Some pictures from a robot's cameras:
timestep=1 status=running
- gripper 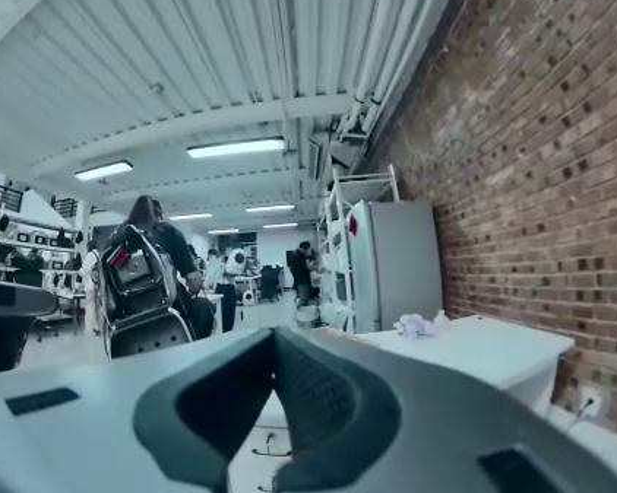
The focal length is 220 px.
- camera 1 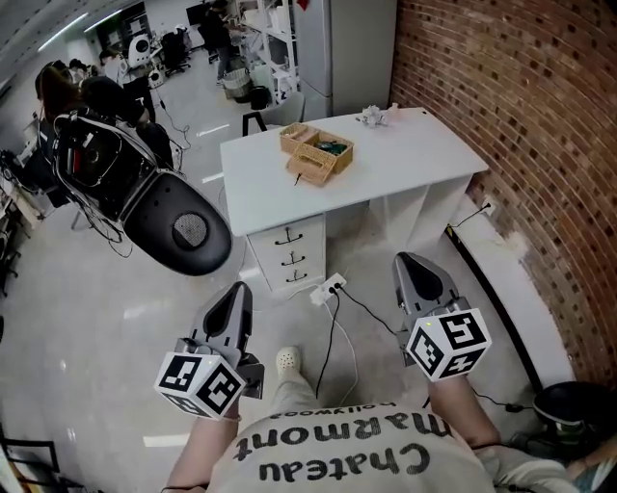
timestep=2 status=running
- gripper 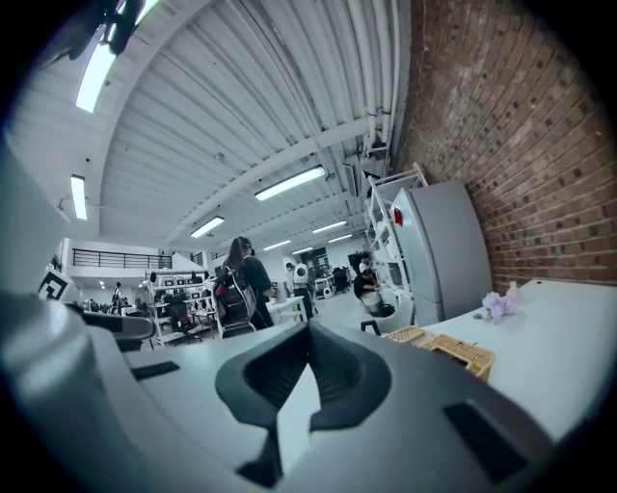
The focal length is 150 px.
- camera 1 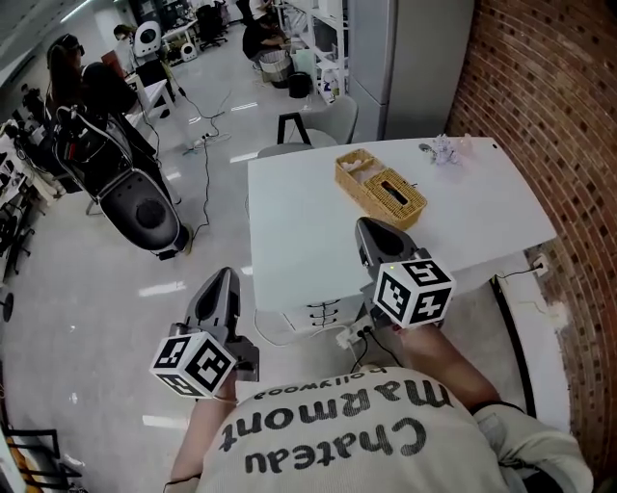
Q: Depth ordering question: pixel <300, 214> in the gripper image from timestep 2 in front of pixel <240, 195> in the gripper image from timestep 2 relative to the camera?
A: no
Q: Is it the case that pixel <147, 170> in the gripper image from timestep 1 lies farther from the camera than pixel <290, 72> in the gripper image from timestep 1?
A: yes
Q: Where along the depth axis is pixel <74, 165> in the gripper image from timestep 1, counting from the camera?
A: approximately 2.28 m
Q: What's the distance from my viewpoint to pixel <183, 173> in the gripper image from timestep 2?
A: approximately 1.71 m
